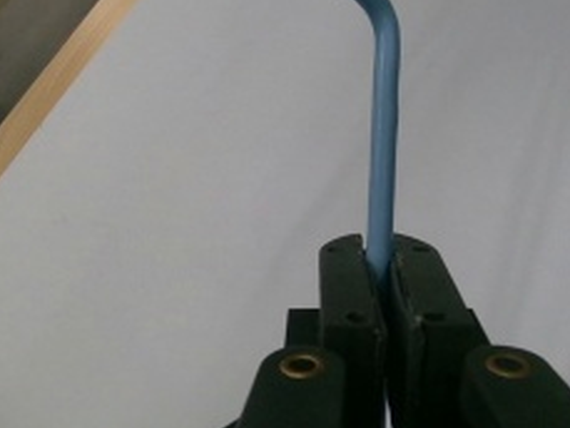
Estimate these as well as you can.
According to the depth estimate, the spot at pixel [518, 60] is 25.7 cm from the camera.
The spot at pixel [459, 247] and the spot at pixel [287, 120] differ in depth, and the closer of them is the spot at pixel [459, 247].
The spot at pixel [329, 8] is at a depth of 33.7 cm.
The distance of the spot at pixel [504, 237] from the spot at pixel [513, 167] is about 3.4 cm.
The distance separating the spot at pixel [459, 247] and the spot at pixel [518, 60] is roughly 10.0 cm.
